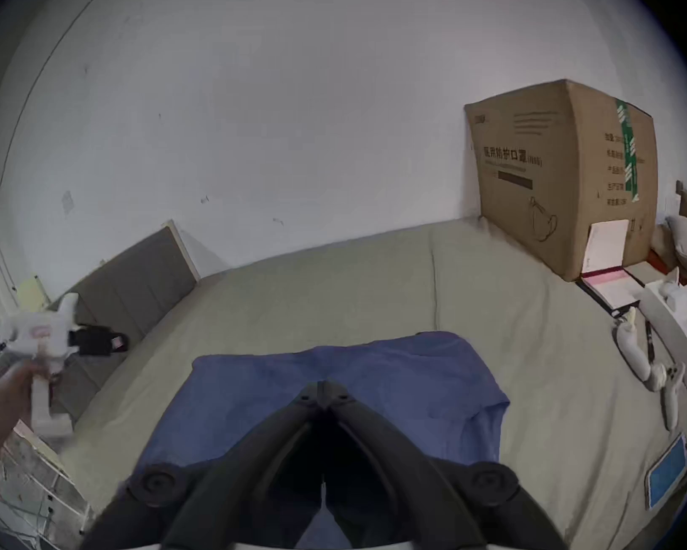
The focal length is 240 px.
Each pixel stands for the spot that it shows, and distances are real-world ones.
**Judging from the image, how far is the spot at (299, 78) from the spot at (230, 242)?**
84.1 centimetres

**Distance between the spot at (143, 224) and the shirt at (375, 373) please**
149.1 centimetres

**Would you say the spot at (186, 208) is behind the spot at (219, 332), depth-wise, from the camera's view? True or false?**
true

